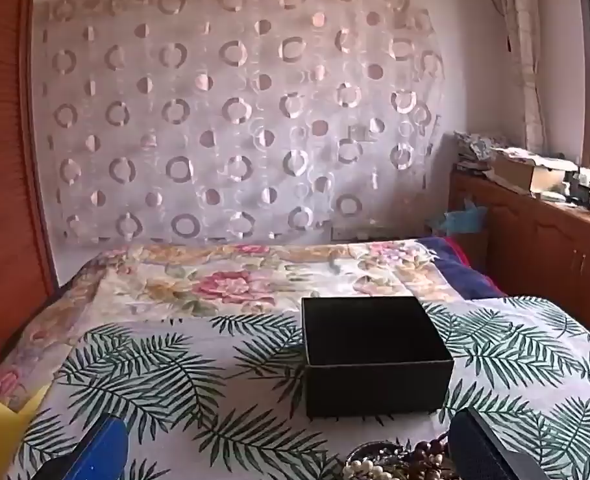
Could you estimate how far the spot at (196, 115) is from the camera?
roughly 2.04 metres
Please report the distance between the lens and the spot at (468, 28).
roughly 2.07 metres
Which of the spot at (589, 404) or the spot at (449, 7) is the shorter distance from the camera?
the spot at (589, 404)
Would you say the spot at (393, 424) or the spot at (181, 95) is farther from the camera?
the spot at (181, 95)
